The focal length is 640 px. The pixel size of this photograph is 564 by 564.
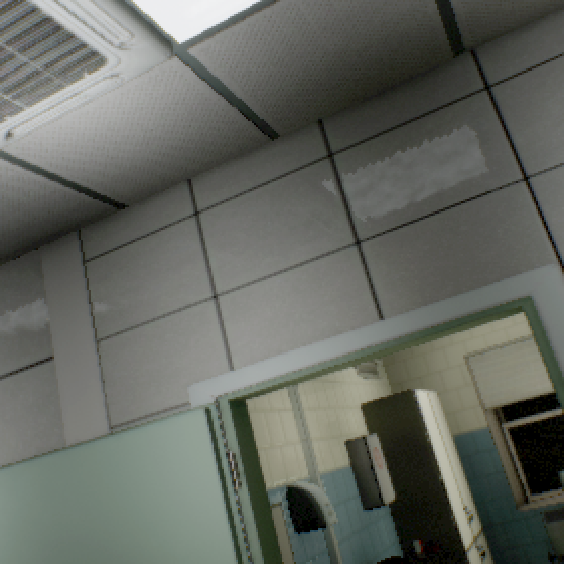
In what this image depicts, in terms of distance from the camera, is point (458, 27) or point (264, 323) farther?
point (264, 323)

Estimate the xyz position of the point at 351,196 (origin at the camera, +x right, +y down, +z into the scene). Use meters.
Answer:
(0.34, -0.43, 3.19)

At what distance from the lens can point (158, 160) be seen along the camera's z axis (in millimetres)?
3284

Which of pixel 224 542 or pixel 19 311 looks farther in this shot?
pixel 19 311

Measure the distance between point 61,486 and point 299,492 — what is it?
63.7 inches

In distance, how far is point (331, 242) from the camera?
319cm

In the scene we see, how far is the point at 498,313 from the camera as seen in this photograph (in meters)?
2.82

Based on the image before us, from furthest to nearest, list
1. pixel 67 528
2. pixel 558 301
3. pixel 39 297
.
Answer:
pixel 39 297
pixel 67 528
pixel 558 301

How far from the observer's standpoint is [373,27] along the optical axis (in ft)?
8.79

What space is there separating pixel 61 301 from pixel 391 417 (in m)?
3.69

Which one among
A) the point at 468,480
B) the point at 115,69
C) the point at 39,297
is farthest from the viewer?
the point at 468,480

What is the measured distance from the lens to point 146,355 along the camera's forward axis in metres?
3.52

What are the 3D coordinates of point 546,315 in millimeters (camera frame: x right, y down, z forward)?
(1106, 130, 2719)

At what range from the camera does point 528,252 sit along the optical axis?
2814 mm

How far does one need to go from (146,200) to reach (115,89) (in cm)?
110

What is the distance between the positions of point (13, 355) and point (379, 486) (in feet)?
10.7

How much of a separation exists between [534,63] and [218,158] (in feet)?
5.32

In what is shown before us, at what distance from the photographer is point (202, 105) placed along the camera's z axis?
9.57 feet

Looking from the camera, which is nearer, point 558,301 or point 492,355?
point 558,301

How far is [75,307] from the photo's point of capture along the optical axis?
12.3ft

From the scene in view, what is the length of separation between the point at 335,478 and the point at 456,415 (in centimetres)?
284

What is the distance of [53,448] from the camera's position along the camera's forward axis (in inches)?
144

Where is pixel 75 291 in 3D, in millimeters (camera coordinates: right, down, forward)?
(-1206, 41, 3757)
